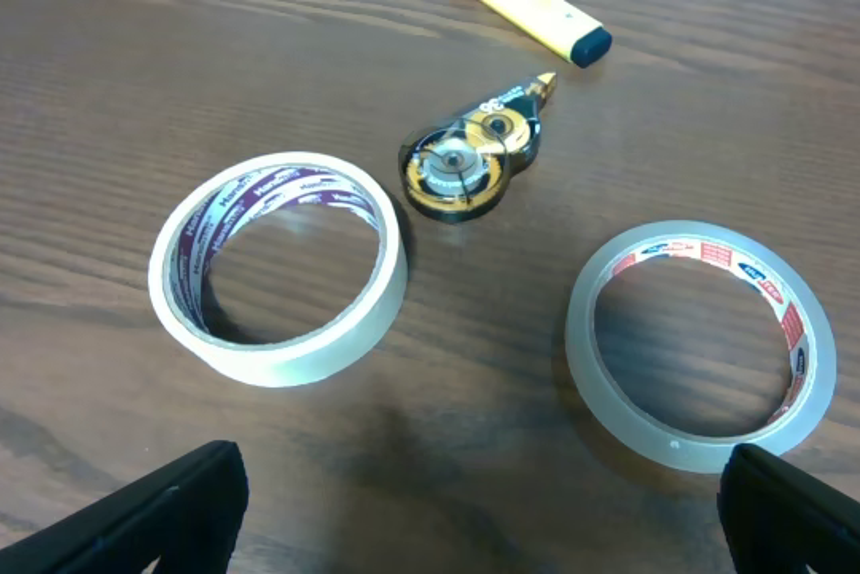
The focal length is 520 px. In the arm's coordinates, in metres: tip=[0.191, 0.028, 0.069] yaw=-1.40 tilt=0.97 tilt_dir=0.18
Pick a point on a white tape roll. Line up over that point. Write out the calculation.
White tape roll: at (276, 267)
Spot straight below the gripper: (475, 516)
Offset right in the image ≈ -0.082 m
Offset up in the image ≈ 0.093 m
Image right, in the arm's axes = (cos(yaw), sin(yaw)) = (cos(-1.40), sin(-1.40)) = (0.170, -0.985)
Image up, in the arm's axes = (-sin(yaw), cos(yaw)) = (0.985, 0.170)
Move = offset right · image right + offset up · image up = -0.082 · (0.170, -0.985) + 0.093 · (0.985, 0.170) = (0.078, 0.097) m
Target = tip + move = (0.191, 0.028) + (0.078, 0.097) = (0.269, 0.125) m
Distance to move = √(0.078² + 0.097²) = 0.124 m
Already lined up (within 0.02 m)? 0.124 ≥ 0.02, so no
